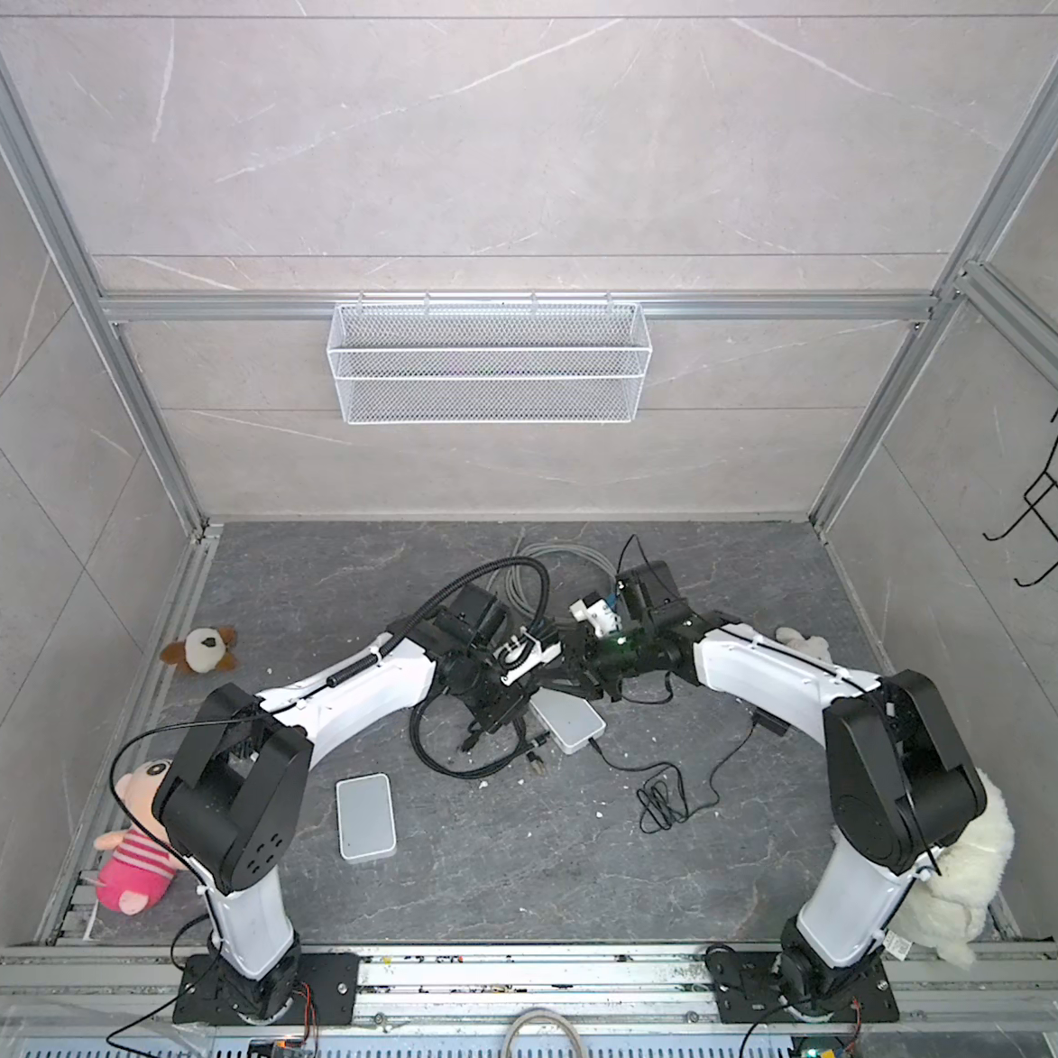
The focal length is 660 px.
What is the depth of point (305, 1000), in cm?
73.6
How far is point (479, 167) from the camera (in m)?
0.818
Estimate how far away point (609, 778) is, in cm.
91.6
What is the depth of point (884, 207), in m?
0.862
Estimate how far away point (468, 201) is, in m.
0.845
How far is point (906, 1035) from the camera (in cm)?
72.5
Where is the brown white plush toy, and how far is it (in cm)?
(204, 650), 101.9 cm
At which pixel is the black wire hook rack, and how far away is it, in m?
(1052, 504), 0.787 m
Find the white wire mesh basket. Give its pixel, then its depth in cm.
(427, 346), 94.2 cm
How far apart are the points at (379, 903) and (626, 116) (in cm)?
99.2
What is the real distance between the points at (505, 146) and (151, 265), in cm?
50.9
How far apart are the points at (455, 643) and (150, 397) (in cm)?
73.9
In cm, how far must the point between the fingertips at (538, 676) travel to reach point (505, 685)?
10.2
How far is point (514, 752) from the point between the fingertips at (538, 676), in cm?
12.6
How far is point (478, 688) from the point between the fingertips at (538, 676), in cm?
14.7
